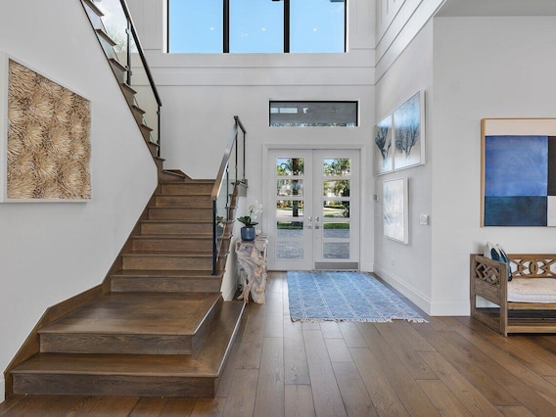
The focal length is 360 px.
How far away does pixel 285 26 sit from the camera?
6694 mm

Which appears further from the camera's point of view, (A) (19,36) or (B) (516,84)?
(B) (516,84)

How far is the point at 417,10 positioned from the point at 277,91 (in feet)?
8.95

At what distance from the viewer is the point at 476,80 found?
158 inches

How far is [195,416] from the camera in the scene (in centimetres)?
213

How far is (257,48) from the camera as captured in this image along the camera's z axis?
6.66 meters

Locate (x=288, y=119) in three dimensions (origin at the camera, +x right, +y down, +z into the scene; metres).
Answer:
(0.19, -1.62, 6.58)

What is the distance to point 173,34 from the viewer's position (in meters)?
6.69

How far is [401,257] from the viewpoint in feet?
16.6

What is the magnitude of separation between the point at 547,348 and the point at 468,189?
1698mm

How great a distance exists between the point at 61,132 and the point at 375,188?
503 cm

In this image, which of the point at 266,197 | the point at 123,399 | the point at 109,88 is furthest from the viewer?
the point at 266,197

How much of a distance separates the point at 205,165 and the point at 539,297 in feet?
16.8

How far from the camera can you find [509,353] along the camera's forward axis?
3.03 m

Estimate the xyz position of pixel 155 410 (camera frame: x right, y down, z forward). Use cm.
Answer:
(-76, 125, 220)

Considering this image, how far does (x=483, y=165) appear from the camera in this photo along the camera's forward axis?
3.99m

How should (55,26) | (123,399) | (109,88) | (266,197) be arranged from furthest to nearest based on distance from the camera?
1. (266,197)
2. (109,88)
3. (55,26)
4. (123,399)

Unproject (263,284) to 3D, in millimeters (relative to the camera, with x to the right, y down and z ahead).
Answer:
(-180, 955, 4510)

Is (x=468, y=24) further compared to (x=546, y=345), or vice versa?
(x=468, y=24)

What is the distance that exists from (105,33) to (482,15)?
406 cm

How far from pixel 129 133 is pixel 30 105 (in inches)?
70.1

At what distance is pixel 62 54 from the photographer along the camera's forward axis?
9.79 feet

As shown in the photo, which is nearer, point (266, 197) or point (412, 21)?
point (412, 21)
